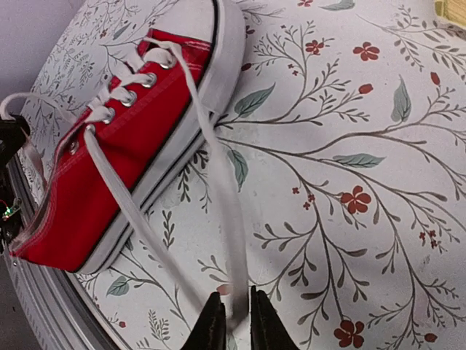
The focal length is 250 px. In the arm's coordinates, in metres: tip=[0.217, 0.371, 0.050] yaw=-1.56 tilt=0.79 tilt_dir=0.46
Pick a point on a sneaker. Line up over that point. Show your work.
Sneaker: at (138, 133)
Going straight down, the gripper lands at: (267, 283)
Error right in the image ≈ -0.058 m
Error up in the image ≈ 0.085 m
Image right, in the arm's axes = (cos(yaw), sin(yaw)) = (cos(-1.56), sin(-1.56)) = (0.011, -1.000)
Image up, in the arm's axes = (-sin(yaw), cos(yaw)) = (1.000, 0.011)
Move = error right × image right + error up × image up = -0.058 × (0.011, -1.000) + 0.085 × (1.000, 0.011) = (0.084, 0.059) m
Goal = tip + move = (0.217, 0.371) + (0.084, 0.059) = (0.301, 0.430) m
Distance to move = √(0.084² + 0.059²) = 0.103 m
Lined up to begin with (within 0.02 m)? 0.103 ≥ 0.02, so no
